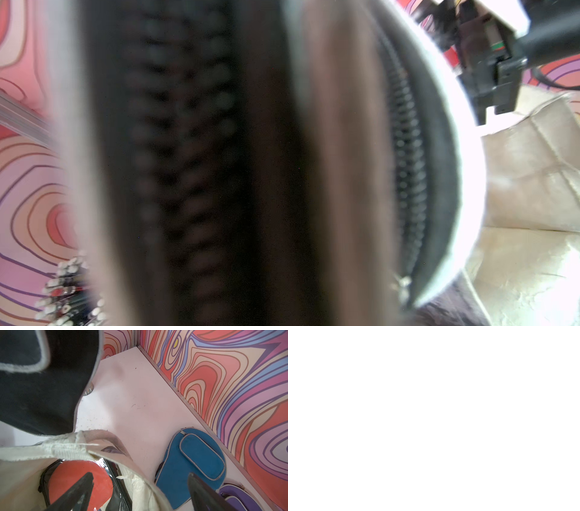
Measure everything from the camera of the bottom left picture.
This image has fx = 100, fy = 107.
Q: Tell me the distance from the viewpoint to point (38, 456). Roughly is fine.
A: The scene depth at point (38, 456) is 93 mm.
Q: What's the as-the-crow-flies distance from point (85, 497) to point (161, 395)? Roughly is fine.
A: Straight-line distance, point (85, 497) to point (161, 395): 449 mm.
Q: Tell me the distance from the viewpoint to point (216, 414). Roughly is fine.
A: The camera is separated from point (216, 414) by 405 mm.
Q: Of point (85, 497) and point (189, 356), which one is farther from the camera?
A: Comparing point (189, 356) with point (85, 497), the object at greater depth is point (189, 356).
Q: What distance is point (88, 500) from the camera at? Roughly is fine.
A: Judging by eye, point (88, 500) is 87 mm from the camera.
